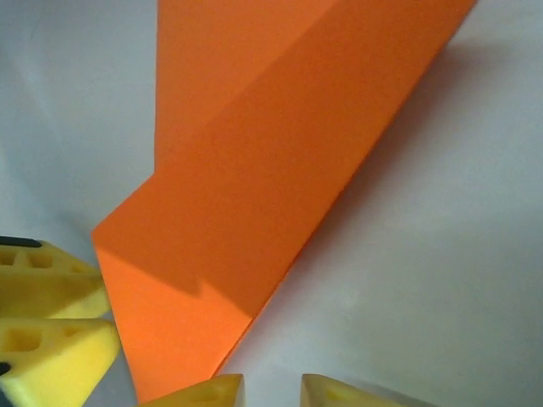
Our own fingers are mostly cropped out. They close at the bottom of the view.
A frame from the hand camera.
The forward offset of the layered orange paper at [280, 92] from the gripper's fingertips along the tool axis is 1.5 centimeters.
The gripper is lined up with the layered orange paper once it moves 0.1 centimeters right and 6.4 centimeters up.
